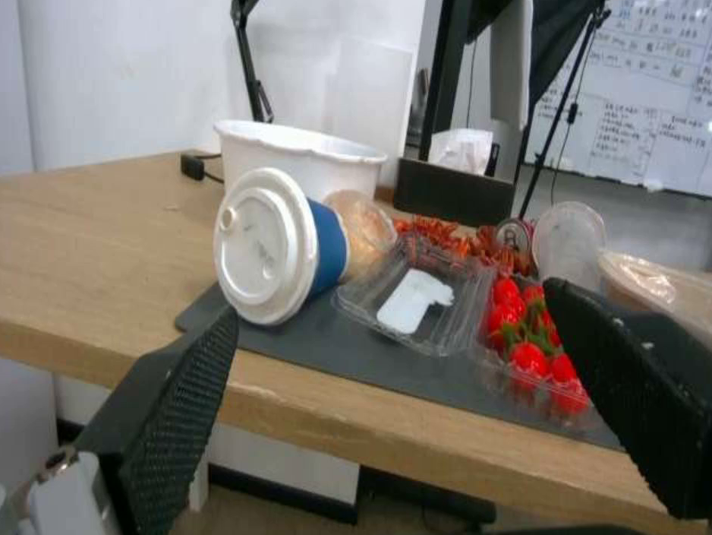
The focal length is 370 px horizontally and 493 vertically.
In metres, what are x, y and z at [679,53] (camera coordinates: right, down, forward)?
(1.915, -0.950, 2.168)

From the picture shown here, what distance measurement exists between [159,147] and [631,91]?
2616mm

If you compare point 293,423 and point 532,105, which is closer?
point 293,423

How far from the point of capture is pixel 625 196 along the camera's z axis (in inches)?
104.56

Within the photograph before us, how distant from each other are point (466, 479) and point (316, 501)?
92.7 centimetres

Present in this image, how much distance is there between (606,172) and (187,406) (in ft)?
9.388

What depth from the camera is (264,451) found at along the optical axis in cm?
100.9

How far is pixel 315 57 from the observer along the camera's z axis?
0.765 metres

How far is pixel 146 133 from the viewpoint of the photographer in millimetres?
843

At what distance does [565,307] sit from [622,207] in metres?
3.213

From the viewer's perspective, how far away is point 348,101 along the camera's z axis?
0.746m

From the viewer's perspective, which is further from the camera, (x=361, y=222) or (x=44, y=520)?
(x=361, y=222)

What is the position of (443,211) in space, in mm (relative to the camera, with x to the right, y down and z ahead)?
(167, -79, 702)

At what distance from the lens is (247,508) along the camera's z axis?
1.008 meters

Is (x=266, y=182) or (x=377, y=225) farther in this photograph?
(x=377, y=225)

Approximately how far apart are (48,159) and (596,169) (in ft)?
9.009

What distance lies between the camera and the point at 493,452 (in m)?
0.207

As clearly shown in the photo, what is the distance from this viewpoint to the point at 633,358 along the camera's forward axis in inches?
3.07

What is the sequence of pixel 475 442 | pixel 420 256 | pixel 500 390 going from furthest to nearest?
pixel 420 256, pixel 500 390, pixel 475 442

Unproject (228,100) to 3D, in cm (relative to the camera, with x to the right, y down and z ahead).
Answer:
(-27.8, -27.2, 80.7)

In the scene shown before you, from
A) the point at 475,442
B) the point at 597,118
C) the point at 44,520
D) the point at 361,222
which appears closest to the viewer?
the point at 44,520

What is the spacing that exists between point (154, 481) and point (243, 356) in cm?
16.9

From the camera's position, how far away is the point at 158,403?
0.075 metres
